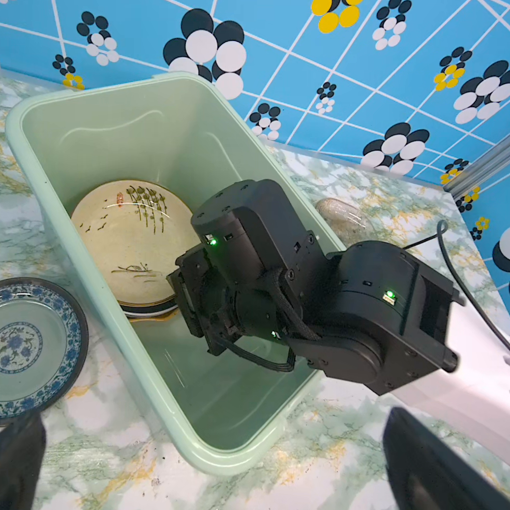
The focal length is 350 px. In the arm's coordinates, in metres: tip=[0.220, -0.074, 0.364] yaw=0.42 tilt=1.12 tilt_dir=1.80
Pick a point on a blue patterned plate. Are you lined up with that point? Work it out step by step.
Blue patterned plate: at (11, 350)
Where the gripper would land if it went straight down: (87, 475)
Offset right in the picture ≈ -0.105 m
Offset up in the picture ≈ 0.111 m
Picture right, in the arm's axes = (cos(yaw), sin(yaw)) = (cos(0.42), sin(0.42)) = (0.913, 0.408)
Picture up, in the arm's axes = (-sin(yaw), cos(yaw)) = (-0.408, 0.913)
Move = offset right × picture right + offset up × picture up = -0.105 × (0.913, 0.408) + 0.111 × (-0.408, 0.913) = (-0.141, 0.059) m
Target = tip + move = (0.220, -0.074) + (-0.141, 0.059) = (0.079, -0.015) m
Distance to move = √((-0.141)² + 0.059²) = 0.153 m
Lined up (within 0.02 m)? 0.153 ≥ 0.02, so no
